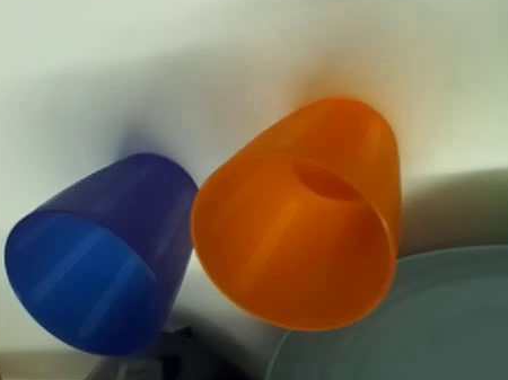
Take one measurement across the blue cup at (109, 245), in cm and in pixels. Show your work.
Actual size ≈ 7.2 cm
Edge pixels: (69, 187), (164, 324)
Apparent size = √((164 − 69)² + (324 − 187)²) = 167 px
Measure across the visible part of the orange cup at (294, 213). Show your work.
Actual size ≈ 7.9 cm
Edge pixels: (192, 213), (401, 213)
Apparent size = 401 − 192 = 209 px
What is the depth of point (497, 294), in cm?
38.2
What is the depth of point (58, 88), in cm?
40.6
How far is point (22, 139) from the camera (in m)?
0.43
